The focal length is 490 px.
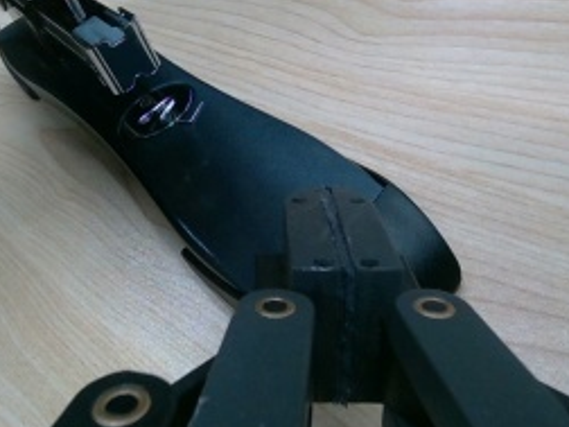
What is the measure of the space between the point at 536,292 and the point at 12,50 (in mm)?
214

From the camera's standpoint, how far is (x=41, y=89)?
7.43 inches

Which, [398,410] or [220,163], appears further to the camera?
[220,163]

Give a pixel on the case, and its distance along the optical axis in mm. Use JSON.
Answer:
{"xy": [244, 172], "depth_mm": 134}

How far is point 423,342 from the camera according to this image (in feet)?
0.20

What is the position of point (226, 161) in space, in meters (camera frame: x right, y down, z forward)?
(-0.017, -0.015, 0.141)

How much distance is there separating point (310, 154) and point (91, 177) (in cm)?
9.1

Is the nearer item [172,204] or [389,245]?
[389,245]

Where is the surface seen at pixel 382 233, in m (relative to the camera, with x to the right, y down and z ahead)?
(0.017, 0.003, 0.086)

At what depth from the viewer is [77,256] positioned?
0.514ft

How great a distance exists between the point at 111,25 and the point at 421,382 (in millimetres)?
144

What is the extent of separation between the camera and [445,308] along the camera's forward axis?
70mm

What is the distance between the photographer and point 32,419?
5.00 inches

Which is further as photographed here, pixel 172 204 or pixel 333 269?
pixel 172 204

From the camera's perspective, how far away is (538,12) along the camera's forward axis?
17.0 centimetres

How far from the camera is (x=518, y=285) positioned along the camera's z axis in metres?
0.12

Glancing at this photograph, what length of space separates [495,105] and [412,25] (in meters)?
0.05

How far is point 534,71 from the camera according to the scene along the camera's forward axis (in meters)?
0.15
